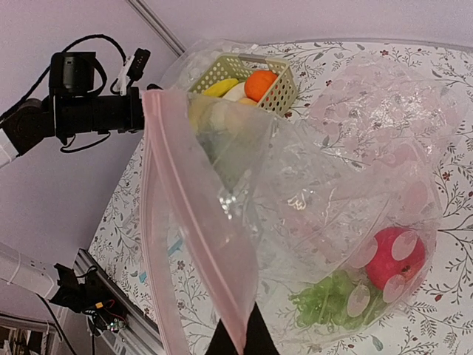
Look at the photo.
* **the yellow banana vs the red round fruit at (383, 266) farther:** The yellow banana
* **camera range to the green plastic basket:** 43.9 cm
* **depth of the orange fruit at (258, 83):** 44.8 cm
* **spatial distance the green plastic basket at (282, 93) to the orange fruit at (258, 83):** 4.9 cm
